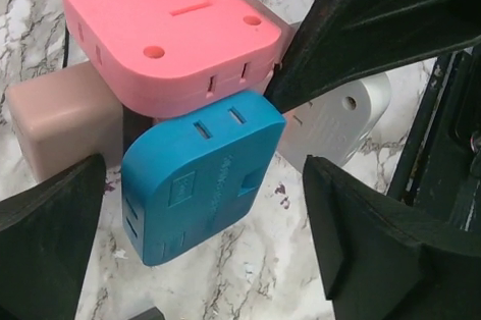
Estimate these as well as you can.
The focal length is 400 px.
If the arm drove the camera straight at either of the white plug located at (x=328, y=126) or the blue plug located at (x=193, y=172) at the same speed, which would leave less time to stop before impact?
The blue plug
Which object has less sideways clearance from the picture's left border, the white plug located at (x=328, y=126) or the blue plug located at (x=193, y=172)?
The blue plug
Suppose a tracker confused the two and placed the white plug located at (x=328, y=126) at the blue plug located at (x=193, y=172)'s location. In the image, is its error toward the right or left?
Left
